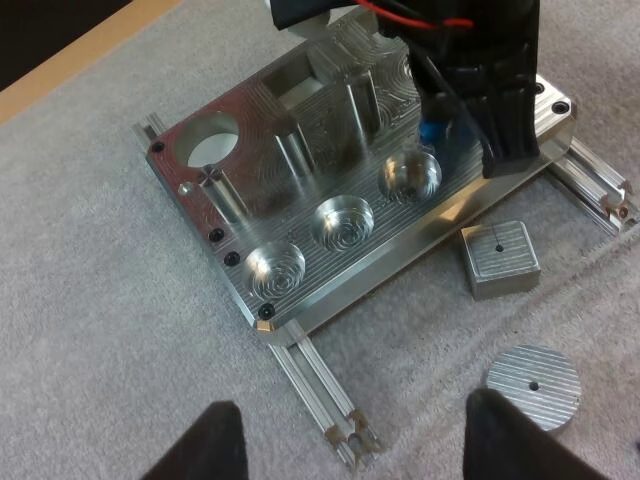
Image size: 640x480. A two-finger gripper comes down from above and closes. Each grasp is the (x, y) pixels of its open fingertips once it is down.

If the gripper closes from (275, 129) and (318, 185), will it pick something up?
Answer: Yes

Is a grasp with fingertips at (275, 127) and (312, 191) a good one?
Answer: Yes

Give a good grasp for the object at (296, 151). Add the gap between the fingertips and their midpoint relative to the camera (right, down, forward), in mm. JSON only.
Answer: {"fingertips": [[270, 168], [324, 143]], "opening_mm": 39, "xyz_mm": [-22, -62, 396]}

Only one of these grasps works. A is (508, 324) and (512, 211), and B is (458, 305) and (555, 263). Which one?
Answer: B

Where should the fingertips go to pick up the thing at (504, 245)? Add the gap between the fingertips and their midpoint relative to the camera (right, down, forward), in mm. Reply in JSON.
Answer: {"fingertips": [[455, 308], [544, 229]], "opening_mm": 81, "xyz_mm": [109, 11, 397]}

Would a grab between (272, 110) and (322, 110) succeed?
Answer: No

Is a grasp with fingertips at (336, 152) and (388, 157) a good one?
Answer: No

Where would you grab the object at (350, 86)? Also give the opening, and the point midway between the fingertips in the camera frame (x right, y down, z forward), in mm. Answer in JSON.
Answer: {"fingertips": [[336, 118], [394, 102]], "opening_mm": 39, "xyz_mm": [22, -92, 400]}

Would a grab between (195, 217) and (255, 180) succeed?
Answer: Yes

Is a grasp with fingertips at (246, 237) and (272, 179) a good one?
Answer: No

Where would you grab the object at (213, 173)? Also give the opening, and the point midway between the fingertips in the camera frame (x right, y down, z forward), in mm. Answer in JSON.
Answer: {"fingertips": [[201, 218], [252, 184]], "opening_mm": 39, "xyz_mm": [-67, -32, 390]}

